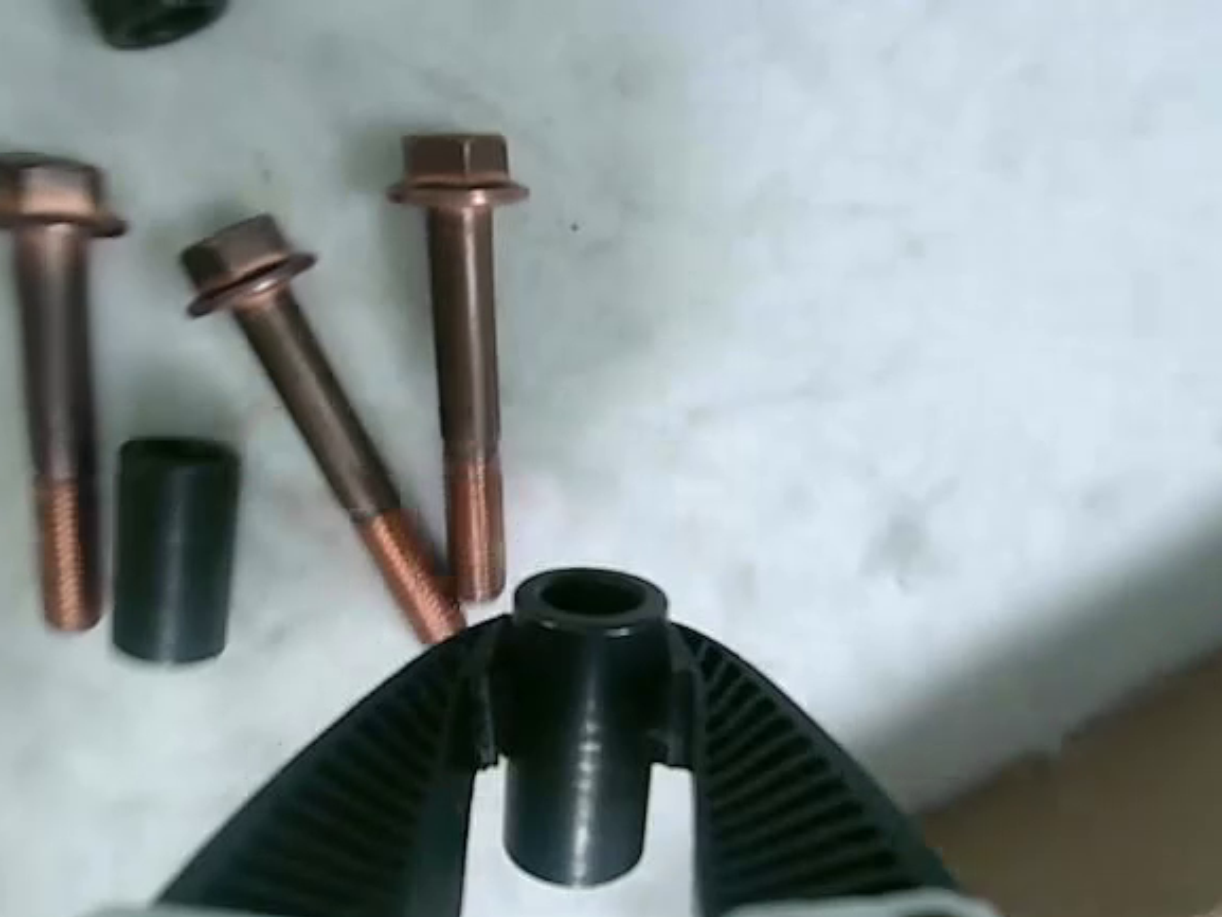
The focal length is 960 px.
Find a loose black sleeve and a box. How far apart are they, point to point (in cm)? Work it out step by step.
Loose black sleeve: at (174, 547), depth ≈ 14.4 cm
Box: at (1127, 850), depth ≈ 14.8 cm
Gap in the image plane ≈ 15.2 cm
Depth gap = 14.8 - 14.4 = 0.4 cm
Straight-line distance = √(gap in the image plane² + depth gap²) = √(15.2² + 0.4²) = 15.2 cm
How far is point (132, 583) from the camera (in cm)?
14.4
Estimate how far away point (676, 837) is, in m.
0.177
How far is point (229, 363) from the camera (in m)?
0.151
